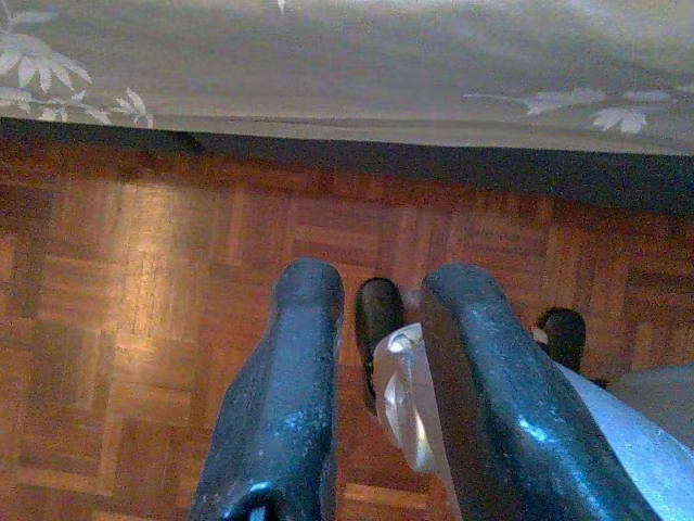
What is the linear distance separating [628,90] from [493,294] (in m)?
0.311

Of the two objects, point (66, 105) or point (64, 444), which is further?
point (64, 444)

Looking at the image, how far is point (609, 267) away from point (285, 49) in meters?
0.581

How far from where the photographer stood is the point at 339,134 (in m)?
0.418

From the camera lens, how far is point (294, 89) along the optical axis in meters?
0.351

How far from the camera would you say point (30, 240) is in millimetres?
676

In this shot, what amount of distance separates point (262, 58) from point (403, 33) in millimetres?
106

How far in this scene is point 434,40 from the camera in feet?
0.913

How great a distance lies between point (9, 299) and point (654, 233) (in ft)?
3.284

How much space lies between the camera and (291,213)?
661 millimetres

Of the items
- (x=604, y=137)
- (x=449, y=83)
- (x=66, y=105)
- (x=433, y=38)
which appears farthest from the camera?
(x=66, y=105)

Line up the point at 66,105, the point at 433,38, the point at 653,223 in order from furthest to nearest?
the point at 653,223
the point at 66,105
the point at 433,38

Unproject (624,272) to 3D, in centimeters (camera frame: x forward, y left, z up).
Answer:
(64.9, -41.8, -1.4)

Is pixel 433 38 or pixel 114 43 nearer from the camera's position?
pixel 433 38

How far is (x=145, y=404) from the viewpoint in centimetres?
67.3

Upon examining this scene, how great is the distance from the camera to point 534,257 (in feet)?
2.144

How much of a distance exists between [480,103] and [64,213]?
0.642m

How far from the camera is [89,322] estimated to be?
67.4 centimetres

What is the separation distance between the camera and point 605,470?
5.4 cm

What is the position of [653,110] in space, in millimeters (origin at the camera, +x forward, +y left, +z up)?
(325, -232, 117)

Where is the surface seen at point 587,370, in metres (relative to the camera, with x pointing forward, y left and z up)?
(0.655, -0.364, -0.163)

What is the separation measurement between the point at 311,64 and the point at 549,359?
0.988ft
